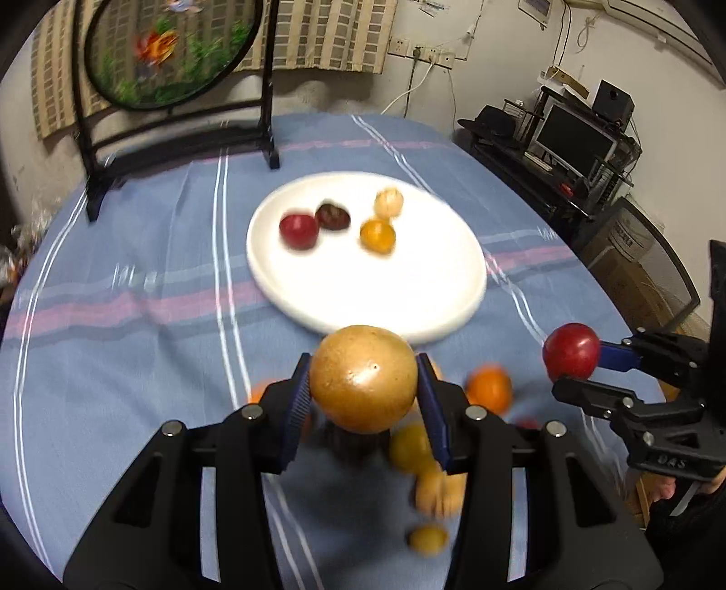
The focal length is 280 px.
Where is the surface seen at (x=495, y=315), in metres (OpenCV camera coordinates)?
(0.147, 0.030, 0.284)

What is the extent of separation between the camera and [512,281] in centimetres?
32.0

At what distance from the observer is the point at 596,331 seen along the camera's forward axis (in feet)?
0.946

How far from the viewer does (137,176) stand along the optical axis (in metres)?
0.358

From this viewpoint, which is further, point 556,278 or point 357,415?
point 556,278

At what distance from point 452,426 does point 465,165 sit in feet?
1.828

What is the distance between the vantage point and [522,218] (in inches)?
16.65

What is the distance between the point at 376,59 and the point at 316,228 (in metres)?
0.918

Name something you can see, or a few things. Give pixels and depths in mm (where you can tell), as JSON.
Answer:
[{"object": "monitor", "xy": [574, 140], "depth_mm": 963}, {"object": "round tan-golden fruit", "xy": [364, 376], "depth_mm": 97}, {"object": "red fruit", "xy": [298, 232], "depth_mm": 270}, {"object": "plum", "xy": [571, 350], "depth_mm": 123}, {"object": "blue striped tablecloth", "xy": [135, 354], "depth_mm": 180}, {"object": "chair", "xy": [649, 268]}]

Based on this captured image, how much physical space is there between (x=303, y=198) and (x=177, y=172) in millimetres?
265

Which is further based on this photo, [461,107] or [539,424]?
[461,107]

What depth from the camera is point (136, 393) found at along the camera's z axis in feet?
0.526

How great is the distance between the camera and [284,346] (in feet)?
0.749

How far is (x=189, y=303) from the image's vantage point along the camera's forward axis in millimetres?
235

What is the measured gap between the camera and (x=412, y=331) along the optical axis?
8.52 inches

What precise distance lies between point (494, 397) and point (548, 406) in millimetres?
93

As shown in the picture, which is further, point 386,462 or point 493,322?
point 493,322

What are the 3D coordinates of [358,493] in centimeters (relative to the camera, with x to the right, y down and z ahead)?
(-0.3, 14.5, 15.9)
